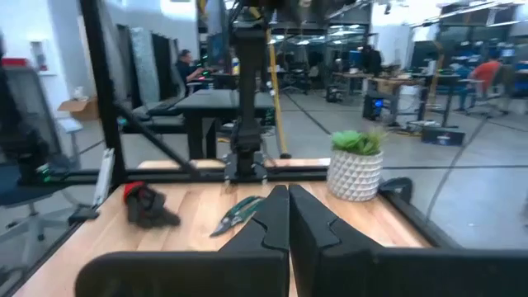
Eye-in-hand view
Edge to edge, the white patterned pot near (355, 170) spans 5 in.
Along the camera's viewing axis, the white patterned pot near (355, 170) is 26 in out.
